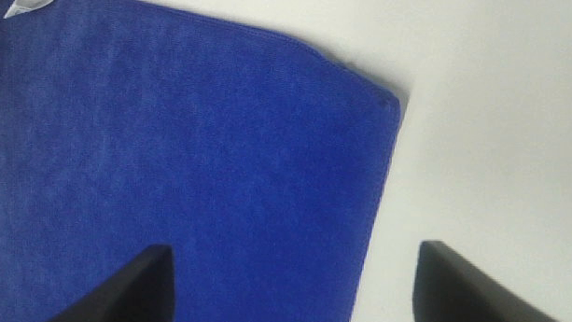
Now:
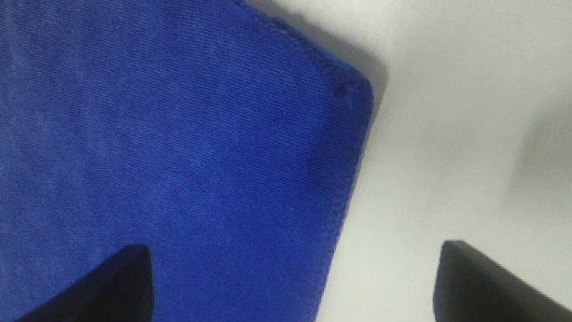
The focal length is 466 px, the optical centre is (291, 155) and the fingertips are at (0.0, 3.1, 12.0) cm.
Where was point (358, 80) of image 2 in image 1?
[392, 98]
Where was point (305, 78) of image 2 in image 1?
[355, 101]
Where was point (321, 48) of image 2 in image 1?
[368, 79]
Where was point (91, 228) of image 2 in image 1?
[189, 221]
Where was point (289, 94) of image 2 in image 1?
[344, 112]
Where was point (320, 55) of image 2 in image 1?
[369, 83]
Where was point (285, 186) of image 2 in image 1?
[339, 176]
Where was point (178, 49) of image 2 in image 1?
[269, 86]
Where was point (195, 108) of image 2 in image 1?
[278, 125]
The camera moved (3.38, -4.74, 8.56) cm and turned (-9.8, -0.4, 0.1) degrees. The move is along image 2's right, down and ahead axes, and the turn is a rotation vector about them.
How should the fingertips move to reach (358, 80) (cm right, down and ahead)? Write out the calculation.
Same point in image 1: (392, 98)
Lens distortion: small
Without the rotation = (392, 98) rotated by (9.8, 0.4, -0.1) degrees = (399, 14)
Parallax in y = 14 − 80 = -66 px
Pixels from centre = 14 − 155 = -141 px
Depth = (focal length × move down − pixels from centre × move ahead) ÷ parallax = (466 × (-4.74) − (-141) × 8.56) ÷ (-66) = (-2208.84 − (-1206.96)) ÷ (-66) = -1001.88 ÷ (-66) = 15.2 cm
Right of the camera = (x − centre x) × depth ÷ focal length = (358 − 291) × 15.2 ÷ 466 = 2.2 cm
Down from the camera = (y − centre y) × depth ÷ focal length = (80 − 155) × 15.2 ÷ 466 = -2.4 cm
Offset = (right, down, depth) − fingertips = (2.2, -2.4, 15.2) − (0.0, 3.1, 12.0) = (2.2, -5.5, 3.2) cm
Between the fingers? no
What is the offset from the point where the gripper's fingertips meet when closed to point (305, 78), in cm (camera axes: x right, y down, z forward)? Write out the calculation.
Same point in image 1: (355, 101)
Lens distortion: small
Without the rotation = (355, 101) rotated by (9.8, 0.4, -0.1) degrees = (360, 18)
Parallax in y = 18 − 78 = -60 px
Pixels from centre = 18 − 155 = -137 px
Depth = (focal length × move down − pixels from centre × move ahead) ÷ parallax = (466 × (-4.74) − (-137) × 8.56) ÷ (-60) = (-2208.84 − (-1172.72)) ÷ (-60) = -1036.12 ÷ (-60) = 17.3 cm
Right of the camera = (x − centre x) × depth ÷ focal length = (305 − 291) × 17.3 ÷ 466 = 0.5 cm
Down from the camera = (y − centre y) × depth ÷ focal length = (78 − 155) × 17.3 ÷ 466 = -2.9 cm
Offset = (right, down, depth) − fingertips = (0.5, -2.9, 17.3) − (0.0, 3.1, 12.0) = (0.5, -6.0, 5.3) cm
Between the fingers? no
